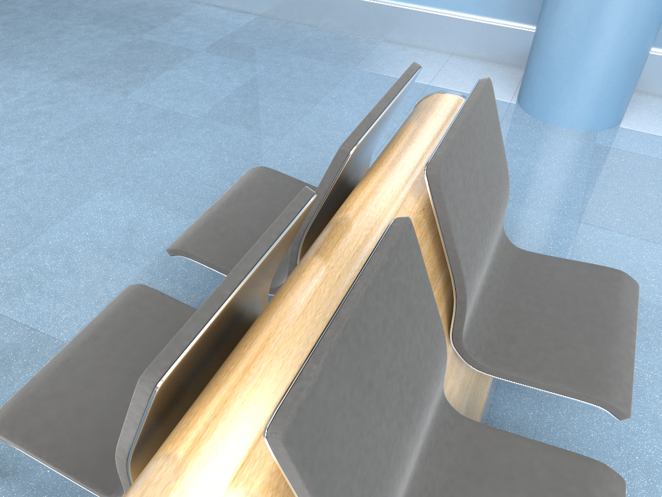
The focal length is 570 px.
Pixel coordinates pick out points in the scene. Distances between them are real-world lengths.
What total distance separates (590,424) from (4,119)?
304cm

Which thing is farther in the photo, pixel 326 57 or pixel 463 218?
pixel 326 57

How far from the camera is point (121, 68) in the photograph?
11.5ft

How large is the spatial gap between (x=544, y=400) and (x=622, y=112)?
2.00 m

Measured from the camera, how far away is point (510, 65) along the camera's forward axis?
3712 mm

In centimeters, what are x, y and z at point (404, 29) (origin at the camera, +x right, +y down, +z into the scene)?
(49, -148, 387)

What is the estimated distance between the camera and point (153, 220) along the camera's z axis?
2401 mm

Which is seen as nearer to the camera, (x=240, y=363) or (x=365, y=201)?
(x=240, y=363)

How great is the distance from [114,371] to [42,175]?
163cm

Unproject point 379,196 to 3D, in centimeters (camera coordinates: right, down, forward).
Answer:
(11, -11, 124)

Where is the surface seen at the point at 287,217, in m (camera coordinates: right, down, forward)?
(-0.08, -0.05, 1.01)

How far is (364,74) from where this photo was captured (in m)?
3.54

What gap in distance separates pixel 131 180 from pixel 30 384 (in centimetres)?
146

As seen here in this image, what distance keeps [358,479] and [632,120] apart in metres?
3.08

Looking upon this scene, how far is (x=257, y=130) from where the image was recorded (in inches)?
118

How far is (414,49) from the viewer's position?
12.7ft

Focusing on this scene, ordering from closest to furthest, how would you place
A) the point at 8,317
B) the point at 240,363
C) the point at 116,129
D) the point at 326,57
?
1. the point at 240,363
2. the point at 8,317
3. the point at 116,129
4. the point at 326,57

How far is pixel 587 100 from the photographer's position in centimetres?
299

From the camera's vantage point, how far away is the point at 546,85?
3059 mm

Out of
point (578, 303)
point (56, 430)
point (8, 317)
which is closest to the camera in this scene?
point (56, 430)

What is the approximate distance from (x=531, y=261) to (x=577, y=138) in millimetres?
1632

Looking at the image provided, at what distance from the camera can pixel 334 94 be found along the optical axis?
3.33 metres

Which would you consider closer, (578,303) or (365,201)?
(365,201)
